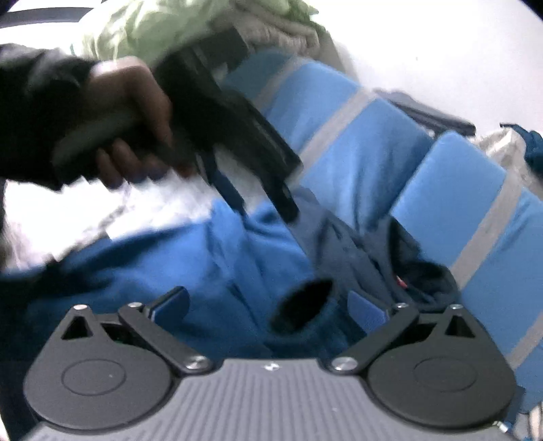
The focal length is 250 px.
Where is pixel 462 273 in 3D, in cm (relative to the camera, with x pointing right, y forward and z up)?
(33.3, 33.6, -8.2)

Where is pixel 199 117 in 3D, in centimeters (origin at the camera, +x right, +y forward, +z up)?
(-5.2, 17.0, 8.1)

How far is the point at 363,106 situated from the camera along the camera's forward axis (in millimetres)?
473

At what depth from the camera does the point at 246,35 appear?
582 millimetres

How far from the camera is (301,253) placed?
334mm

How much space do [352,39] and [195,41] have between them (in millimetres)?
892

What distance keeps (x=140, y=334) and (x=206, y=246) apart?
0.24 m

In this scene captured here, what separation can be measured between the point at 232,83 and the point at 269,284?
563 millimetres

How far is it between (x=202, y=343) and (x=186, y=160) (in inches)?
6.10

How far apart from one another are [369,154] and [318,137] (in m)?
0.12

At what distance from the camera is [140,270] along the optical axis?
0.24 metres

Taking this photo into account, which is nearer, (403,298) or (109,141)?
(109,141)

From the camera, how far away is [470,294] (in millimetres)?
321

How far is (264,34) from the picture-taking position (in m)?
0.61

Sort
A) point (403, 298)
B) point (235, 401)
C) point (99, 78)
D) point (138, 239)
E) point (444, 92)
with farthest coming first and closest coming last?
point (444, 92), point (403, 298), point (138, 239), point (99, 78), point (235, 401)

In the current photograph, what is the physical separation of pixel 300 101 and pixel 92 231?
0.49 meters

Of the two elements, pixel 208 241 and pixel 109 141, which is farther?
pixel 208 241

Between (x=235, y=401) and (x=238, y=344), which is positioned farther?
(x=238, y=344)

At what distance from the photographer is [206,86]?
15.5 cm

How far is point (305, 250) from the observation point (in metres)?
0.34

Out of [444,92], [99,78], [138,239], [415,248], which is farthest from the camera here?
[444,92]

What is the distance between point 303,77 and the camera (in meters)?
0.53

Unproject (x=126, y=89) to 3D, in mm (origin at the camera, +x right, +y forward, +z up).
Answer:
(-105, 144, 101)
